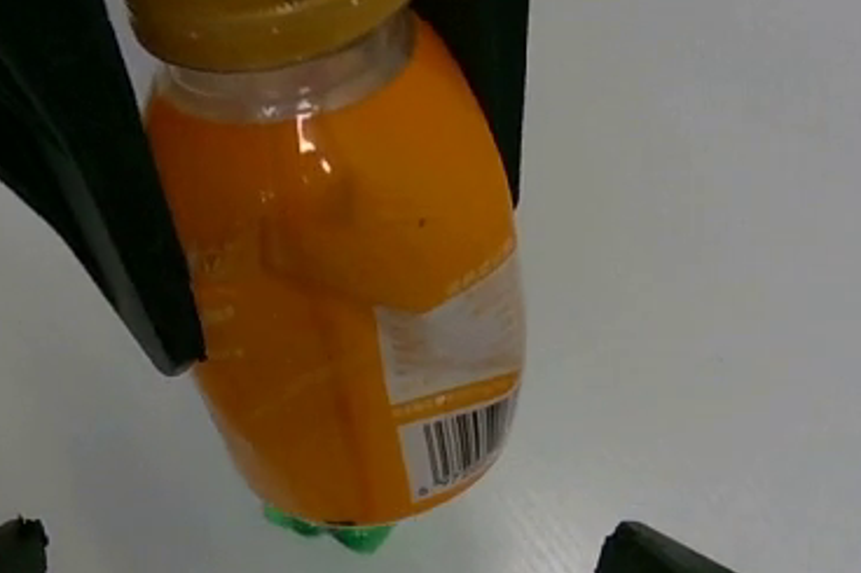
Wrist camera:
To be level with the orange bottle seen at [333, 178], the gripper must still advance 0.023 m.
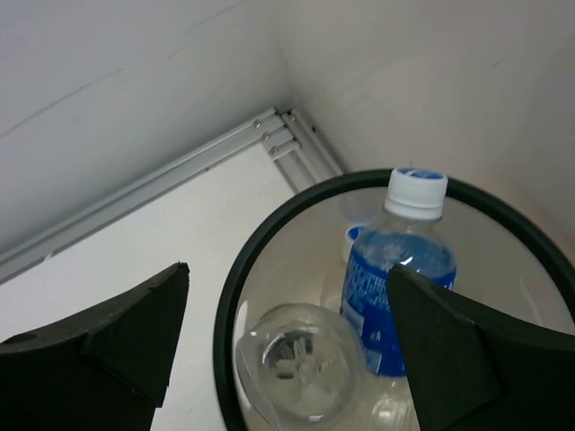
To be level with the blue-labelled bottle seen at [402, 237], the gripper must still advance 0.041 m.
